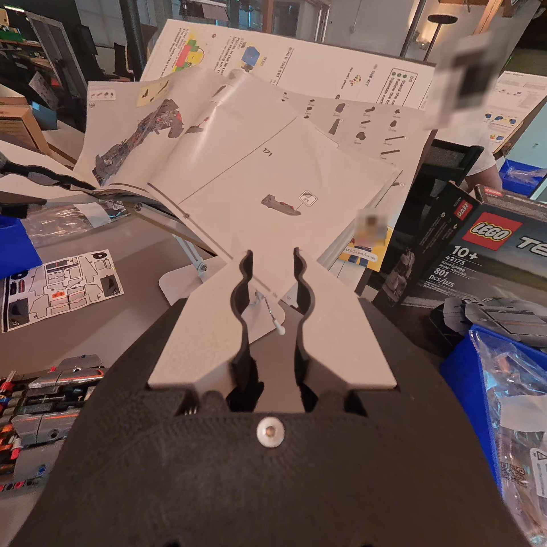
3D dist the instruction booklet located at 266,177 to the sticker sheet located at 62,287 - 42.1 cm
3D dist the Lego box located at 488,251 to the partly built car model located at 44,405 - 53.2 cm
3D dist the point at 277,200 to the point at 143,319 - 30.4 cm
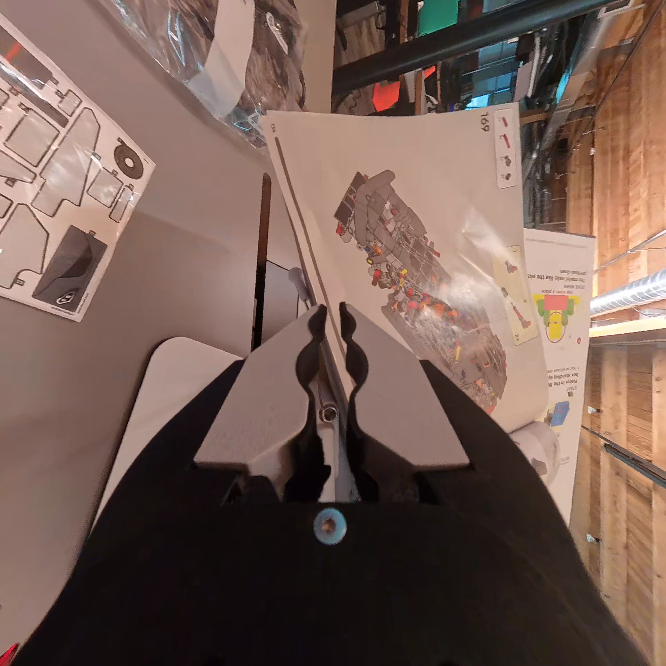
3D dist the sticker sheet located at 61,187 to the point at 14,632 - 28.5 cm
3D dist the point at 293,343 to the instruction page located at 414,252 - 12.8 cm
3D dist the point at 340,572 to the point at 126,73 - 34.4 cm
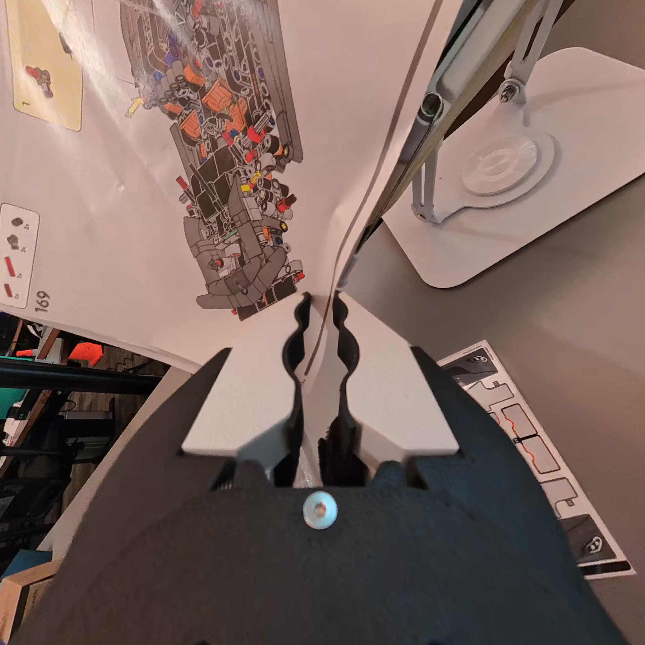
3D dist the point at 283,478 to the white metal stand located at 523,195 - 36.5 cm
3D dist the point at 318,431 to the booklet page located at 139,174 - 28.6 cm
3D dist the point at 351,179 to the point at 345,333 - 6.7 cm
